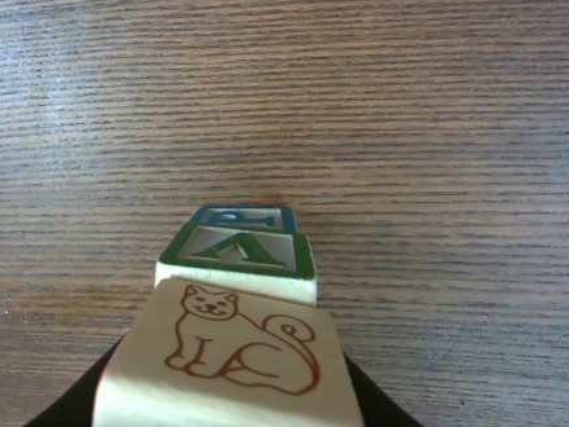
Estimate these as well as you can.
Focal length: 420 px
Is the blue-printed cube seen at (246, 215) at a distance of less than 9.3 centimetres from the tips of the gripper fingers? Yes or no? yes
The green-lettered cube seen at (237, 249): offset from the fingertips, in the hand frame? right 0.3 centimetres, up 2.0 centimetres and forward 1.0 centimetres
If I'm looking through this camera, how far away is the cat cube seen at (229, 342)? 6.7 centimetres
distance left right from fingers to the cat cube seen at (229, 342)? right 0.1 centimetres
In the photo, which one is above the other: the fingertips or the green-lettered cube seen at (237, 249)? the green-lettered cube seen at (237, 249)
